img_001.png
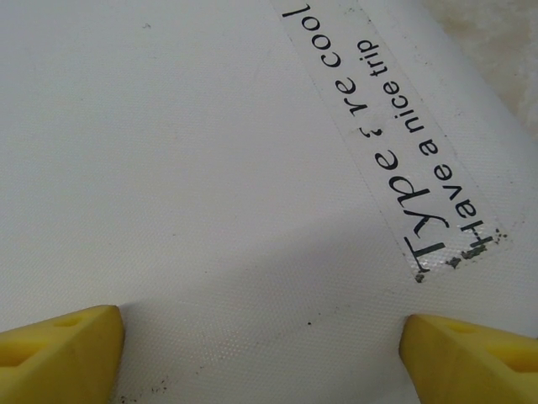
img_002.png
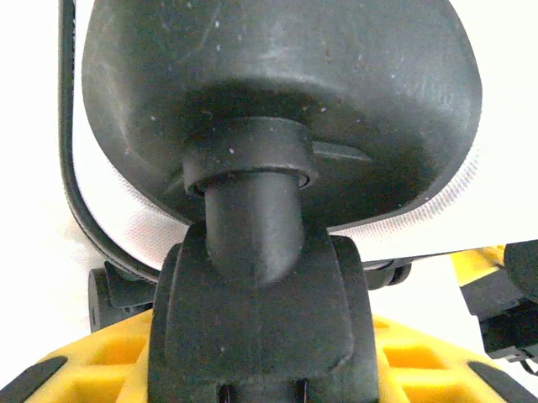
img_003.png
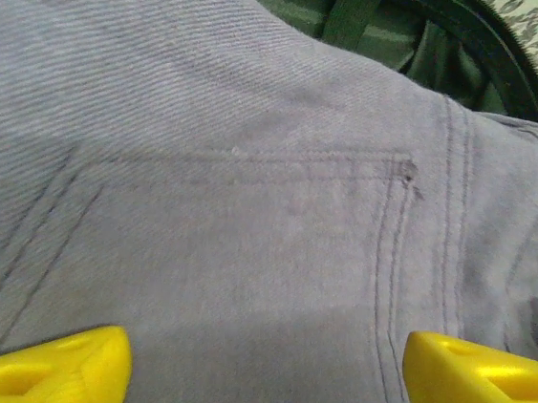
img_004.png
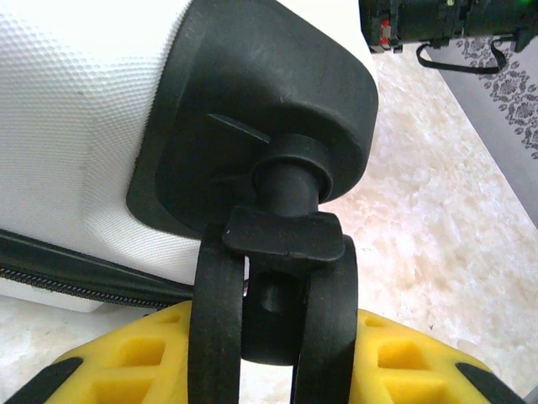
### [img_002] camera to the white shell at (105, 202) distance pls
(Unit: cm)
9.5

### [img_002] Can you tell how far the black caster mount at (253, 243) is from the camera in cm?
5.8

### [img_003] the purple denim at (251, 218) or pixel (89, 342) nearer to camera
pixel (89, 342)

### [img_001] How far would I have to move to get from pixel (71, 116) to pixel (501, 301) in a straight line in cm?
17.0

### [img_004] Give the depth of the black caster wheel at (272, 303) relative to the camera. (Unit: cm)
8.1

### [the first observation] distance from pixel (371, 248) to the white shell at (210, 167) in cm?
6.3

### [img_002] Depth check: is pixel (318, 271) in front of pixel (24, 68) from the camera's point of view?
Yes

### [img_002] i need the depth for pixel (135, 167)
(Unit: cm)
7.6

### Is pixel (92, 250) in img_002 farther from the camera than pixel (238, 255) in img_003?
Yes

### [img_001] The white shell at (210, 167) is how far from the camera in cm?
12.1

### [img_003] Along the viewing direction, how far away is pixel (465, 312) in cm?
14.2

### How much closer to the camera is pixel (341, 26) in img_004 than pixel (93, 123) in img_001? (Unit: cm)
2.7

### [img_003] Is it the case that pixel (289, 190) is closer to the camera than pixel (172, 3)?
No

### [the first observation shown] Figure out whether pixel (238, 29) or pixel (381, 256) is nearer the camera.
pixel (381, 256)

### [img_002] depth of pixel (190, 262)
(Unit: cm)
6.3

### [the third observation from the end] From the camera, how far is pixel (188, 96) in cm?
5.4

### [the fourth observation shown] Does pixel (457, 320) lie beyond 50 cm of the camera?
No

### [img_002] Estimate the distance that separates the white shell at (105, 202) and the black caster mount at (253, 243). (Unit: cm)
5.8

